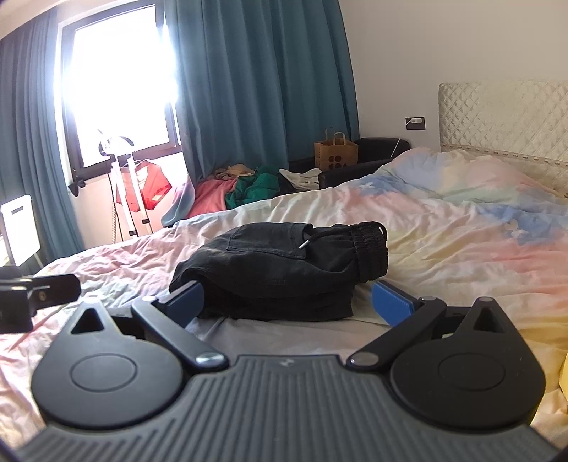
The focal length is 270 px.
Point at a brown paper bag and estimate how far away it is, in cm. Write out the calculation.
Pixel: (338, 153)
Edges: (317, 154), (358, 146)
Size in the image = √((358 − 317)² + (154 − 146)²) = 42 px
Actual size ≈ 29.2 cm
Depth = focal length × actual size ÷ size in the image = 270 × 29.2 ÷ 42 = 187.7 cm
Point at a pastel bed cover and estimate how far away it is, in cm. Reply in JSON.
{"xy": [474, 228], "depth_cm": 53.0}
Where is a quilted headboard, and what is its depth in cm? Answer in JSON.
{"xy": [474, 122], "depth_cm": 97.4}
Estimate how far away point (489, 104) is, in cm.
86.7
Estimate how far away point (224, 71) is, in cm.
159.4
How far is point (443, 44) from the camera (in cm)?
103.0
